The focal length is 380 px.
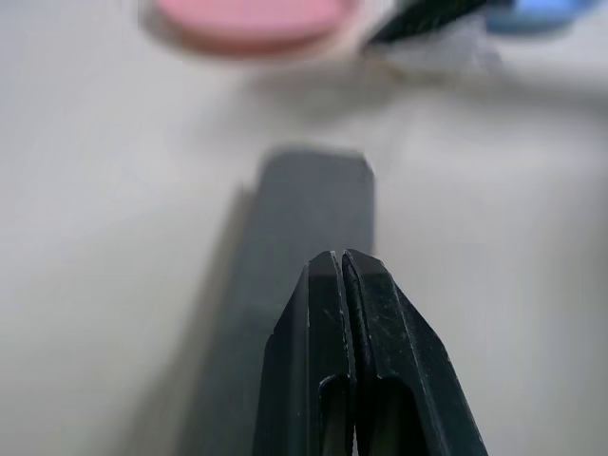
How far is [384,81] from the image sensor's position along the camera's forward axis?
11.48 inches

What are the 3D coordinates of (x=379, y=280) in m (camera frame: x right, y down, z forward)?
(0.015, 0.010, 0.074)

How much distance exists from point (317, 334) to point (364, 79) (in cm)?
27.2

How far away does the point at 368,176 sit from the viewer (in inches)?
6.74

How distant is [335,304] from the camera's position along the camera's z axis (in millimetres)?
68

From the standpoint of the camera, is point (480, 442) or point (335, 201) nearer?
point (480, 442)

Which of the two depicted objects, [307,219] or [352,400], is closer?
[352,400]

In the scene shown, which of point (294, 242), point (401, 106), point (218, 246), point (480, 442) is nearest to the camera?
point (480, 442)

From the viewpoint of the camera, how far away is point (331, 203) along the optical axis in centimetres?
15.6

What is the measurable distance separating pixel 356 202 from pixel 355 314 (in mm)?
97

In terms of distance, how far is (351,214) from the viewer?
0.155 meters

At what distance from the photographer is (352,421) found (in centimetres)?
6.0

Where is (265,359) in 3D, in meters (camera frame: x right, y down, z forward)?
(-0.006, 0.022, 0.062)

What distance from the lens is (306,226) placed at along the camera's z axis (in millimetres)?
144

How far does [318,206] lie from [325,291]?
85 mm

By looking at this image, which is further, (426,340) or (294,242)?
(294,242)

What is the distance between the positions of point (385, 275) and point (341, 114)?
0.207m

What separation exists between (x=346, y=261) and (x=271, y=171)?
103 millimetres

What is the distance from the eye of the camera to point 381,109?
267 millimetres

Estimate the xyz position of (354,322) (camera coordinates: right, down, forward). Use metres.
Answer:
(0.009, 0.017, 0.067)

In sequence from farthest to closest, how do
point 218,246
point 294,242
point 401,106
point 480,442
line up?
1. point 401,106
2. point 218,246
3. point 294,242
4. point 480,442

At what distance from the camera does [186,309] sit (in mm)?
164

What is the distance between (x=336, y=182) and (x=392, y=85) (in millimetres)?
161
